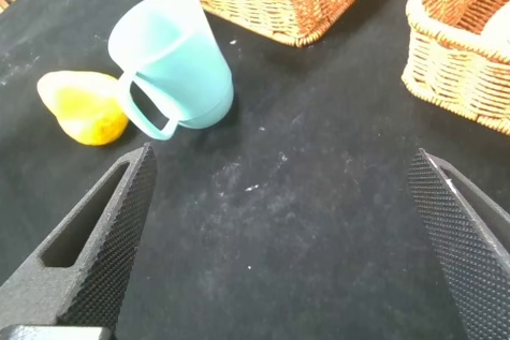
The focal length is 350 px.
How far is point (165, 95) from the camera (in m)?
0.284
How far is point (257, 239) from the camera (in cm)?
26.3
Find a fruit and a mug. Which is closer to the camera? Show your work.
Fruit: at (76, 91), depth ~ 31.6 cm
Mug: at (164, 50), depth ~ 24.9 cm
Depths: 24.9 < 31.6
Answer: mug
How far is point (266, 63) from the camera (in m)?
0.347
